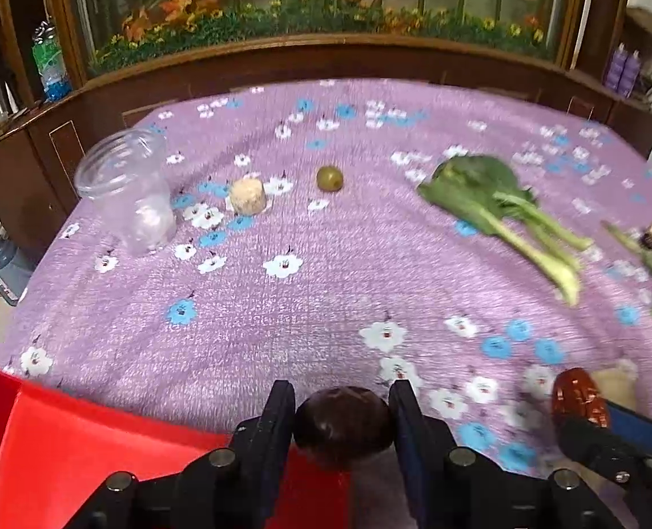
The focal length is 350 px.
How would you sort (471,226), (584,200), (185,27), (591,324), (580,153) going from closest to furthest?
(591,324) → (471,226) → (584,200) → (580,153) → (185,27)

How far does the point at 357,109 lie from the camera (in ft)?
1.444

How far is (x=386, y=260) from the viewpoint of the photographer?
25.1cm

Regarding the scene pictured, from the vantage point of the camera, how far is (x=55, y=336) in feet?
0.678

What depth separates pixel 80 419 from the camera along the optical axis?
15.8cm

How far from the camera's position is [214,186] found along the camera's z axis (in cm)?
32.1

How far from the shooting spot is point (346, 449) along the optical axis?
0.092 metres

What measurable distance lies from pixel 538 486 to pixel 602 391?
141 mm

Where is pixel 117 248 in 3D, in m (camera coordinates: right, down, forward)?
(-0.183, -0.018, 0.269)

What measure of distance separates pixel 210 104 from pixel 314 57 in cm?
68.2

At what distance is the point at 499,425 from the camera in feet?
0.541

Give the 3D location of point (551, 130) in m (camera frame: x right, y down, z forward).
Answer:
(0.347, -0.220, 0.441)

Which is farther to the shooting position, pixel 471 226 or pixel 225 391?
pixel 471 226

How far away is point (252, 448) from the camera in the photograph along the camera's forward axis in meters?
0.080

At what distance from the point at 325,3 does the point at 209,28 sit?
14.95 inches

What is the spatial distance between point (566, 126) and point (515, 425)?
0.542 meters

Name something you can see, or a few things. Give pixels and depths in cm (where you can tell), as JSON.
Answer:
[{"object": "red tray", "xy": [57, 461]}, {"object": "beige chunk", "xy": [246, 195], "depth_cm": 28.1}, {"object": "dark brown round fruit", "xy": [344, 431], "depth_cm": 9.3}, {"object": "clear plastic cup", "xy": [130, 192]}, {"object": "small green fruit", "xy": [329, 177], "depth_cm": 30.2}]

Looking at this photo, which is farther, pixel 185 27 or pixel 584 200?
pixel 185 27
